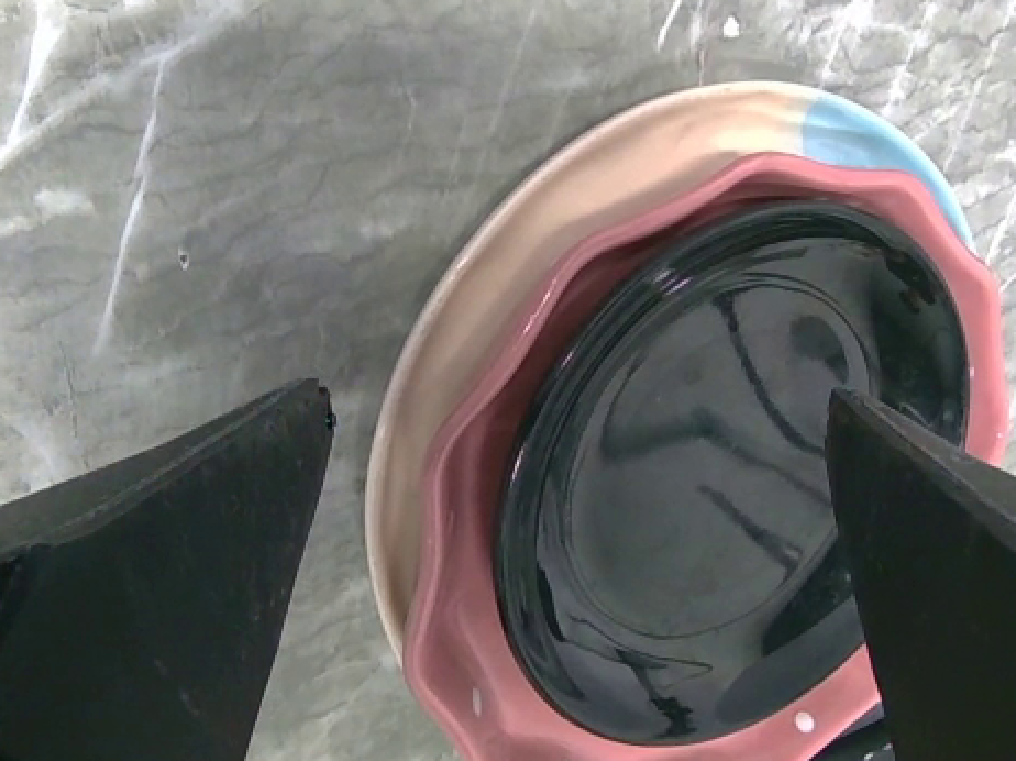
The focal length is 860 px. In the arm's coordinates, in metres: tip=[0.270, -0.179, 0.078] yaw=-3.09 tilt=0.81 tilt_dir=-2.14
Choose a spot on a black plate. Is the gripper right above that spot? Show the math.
Black plate: pixel (674, 588)
Going straight down, the gripper lands at: (495, 350)
Error right in the picture ≈ 0.052 m
Error up in the picture ≈ -0.077 m
Picture right, in the arm's axes = (cos(yaw), sin(yaw)) = (cos(-3.09), sin(-3.09)) = (-0.999, -0.052)
Picture up, in the arm's axes = (-sin(yaw), cos(yaw)) = (0.052, -0.999)
Move = error right * picture right + error up * picture up = 0.052 * (-0.999, -0.052) + (-0.077) * (0.052, -0.999) = (-0.056, 0.074) m
New position = tip + move = (0.270, -0.179) + (-0.056, 0.074) = (0.214, -0.105) m
Distance to move = sqrt((-0.056)^2 + 0.074^2) = 0.093 m
Lined up (within 0.02 m)? 0.093 >= 0.02, so no
